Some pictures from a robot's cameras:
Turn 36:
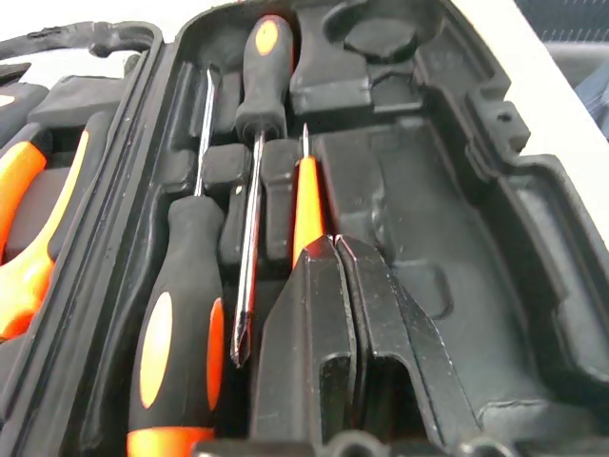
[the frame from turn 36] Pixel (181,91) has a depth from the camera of 17cm.
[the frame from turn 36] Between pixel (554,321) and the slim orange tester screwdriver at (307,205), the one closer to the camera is pixel (554,321).
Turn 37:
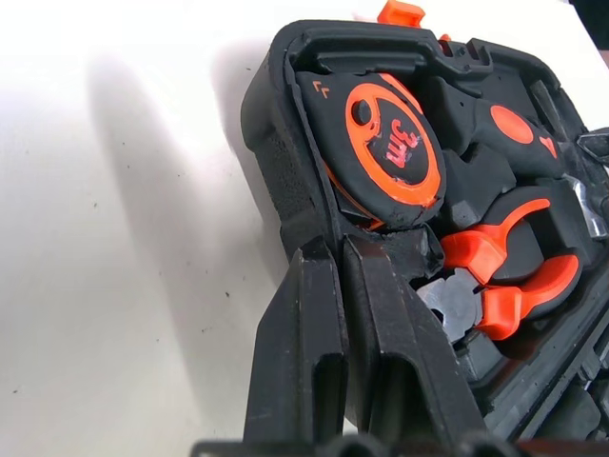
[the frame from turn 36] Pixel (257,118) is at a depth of 15cm.
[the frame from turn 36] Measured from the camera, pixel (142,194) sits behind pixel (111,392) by 3cm.
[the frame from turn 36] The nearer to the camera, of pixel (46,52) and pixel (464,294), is pixel (464,294).
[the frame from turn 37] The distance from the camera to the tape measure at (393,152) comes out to 11cm.
